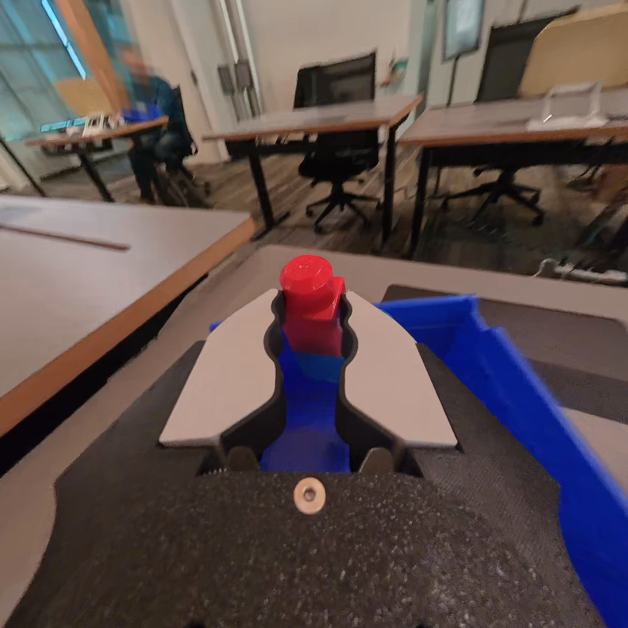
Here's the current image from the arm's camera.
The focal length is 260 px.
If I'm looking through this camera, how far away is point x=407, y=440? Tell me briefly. Point x=407, y=440 sits about 63 mm away.
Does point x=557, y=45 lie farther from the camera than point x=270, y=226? no
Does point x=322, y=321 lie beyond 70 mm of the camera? yes
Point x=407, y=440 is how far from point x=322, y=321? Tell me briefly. Around 77 mm.
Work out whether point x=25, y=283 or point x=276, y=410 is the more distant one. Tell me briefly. Point x=25, y=283 is the more distant one.
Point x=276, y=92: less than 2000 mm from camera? no
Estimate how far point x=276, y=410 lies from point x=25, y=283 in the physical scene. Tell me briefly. Roughly 564 mm.
